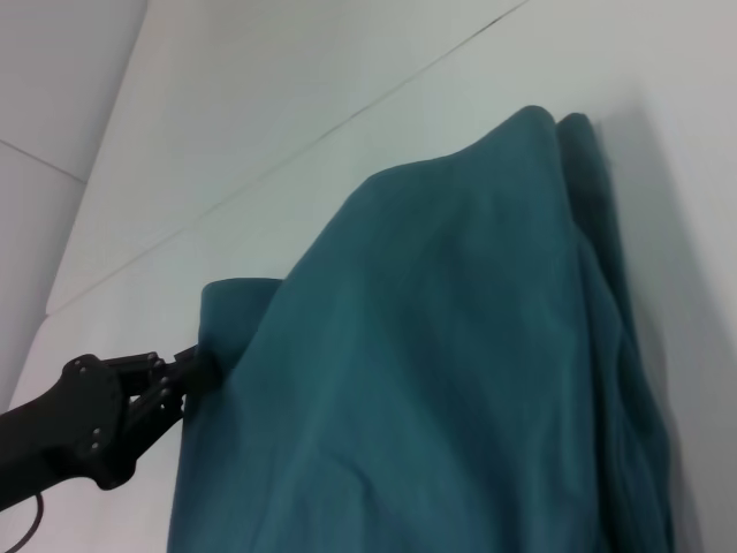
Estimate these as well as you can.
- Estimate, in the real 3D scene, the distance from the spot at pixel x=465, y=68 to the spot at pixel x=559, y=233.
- About 0.183 meters, straight-line.
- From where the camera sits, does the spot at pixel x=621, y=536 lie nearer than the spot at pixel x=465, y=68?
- yes
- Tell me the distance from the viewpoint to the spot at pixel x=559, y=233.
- 0.247 meters, roughly.
